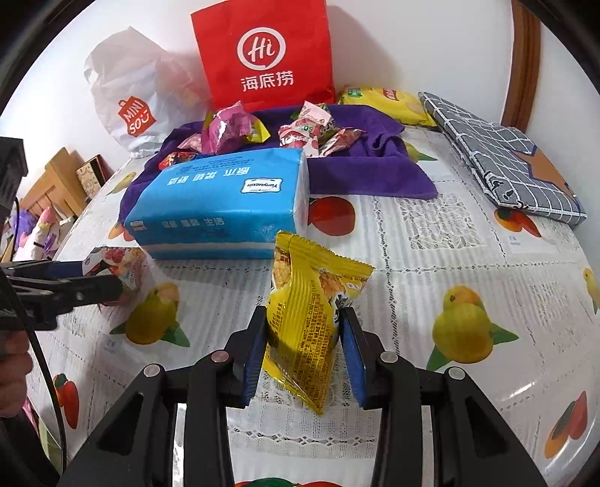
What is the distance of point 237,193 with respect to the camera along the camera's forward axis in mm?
149

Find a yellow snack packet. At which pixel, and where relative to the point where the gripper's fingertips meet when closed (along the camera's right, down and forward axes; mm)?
(311, 299), offset (1, -18, -34)

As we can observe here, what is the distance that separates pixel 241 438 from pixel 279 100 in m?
0.450

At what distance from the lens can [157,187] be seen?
0.563 feet

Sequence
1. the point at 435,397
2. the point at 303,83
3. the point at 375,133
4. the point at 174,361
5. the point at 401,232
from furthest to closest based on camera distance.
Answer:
the point at 303,83
the point at 375,133
the point at 401,232
the point at 174,361
the point at 435,397

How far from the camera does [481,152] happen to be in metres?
0.216

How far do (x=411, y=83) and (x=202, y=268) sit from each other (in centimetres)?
53.5

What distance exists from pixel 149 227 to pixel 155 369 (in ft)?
0.445

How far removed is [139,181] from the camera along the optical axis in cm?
24.2

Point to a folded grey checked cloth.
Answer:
(503, 165)

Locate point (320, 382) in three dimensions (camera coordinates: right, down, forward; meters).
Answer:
(0.008, 0.062, 0.101)

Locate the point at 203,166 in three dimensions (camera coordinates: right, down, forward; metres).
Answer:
(-0.089, -0.078, 0.179)

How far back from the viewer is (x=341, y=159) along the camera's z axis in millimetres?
205

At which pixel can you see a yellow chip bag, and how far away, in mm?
(386,102), 335 mm

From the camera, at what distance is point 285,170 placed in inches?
6.32

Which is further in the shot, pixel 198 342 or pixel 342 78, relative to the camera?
pixel 342 78

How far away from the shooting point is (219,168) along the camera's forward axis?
6.77 inches

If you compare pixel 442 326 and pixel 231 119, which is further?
pixel 231 119

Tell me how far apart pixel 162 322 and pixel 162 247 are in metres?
0.067

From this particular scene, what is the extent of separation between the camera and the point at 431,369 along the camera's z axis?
0.115 m
